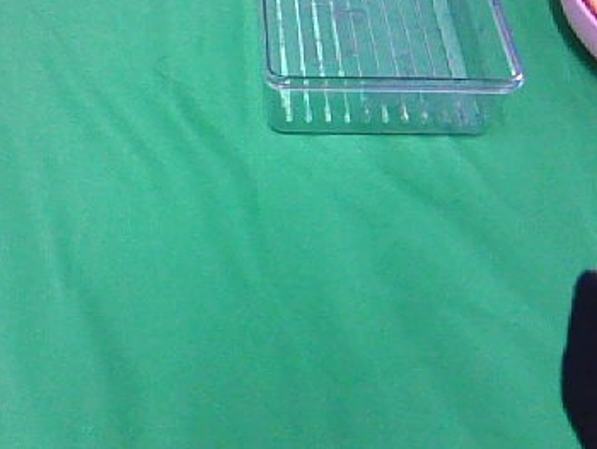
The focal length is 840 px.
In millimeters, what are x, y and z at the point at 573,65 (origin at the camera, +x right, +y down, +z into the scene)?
(166, -97, 519)

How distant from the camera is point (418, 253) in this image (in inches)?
17.07

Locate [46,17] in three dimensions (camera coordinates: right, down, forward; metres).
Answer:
(-0.153, -0.125, 0.493)

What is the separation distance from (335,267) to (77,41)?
0.678ft

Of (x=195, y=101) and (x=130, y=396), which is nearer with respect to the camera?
(x=130, y=396)

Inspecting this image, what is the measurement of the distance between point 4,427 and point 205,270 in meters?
0.11

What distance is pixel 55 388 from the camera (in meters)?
0.37

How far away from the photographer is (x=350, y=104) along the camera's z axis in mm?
454

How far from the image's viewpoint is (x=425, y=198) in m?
0.45

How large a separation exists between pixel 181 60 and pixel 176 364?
0.614ft

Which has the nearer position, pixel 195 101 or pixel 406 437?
pixel 406 437

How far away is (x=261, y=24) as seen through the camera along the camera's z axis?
476mm

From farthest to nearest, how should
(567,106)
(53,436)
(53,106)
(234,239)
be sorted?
(567,106) → (53,106) → (234,239) → (53,436)

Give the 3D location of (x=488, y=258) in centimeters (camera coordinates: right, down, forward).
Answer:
(9.4, 1.6, 43.7)

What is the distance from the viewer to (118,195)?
0.43 m

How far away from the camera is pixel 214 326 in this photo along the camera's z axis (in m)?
0.40

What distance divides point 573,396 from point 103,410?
280 millimetres

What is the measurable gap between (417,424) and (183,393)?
0.336 ft

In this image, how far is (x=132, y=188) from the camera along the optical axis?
0.43 m

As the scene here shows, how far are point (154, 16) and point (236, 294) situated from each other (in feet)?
0.64

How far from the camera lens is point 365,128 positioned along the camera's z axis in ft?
1.54

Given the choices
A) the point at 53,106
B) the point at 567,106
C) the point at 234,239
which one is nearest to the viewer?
the point at 234,239

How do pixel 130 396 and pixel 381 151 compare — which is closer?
pixel 130 396
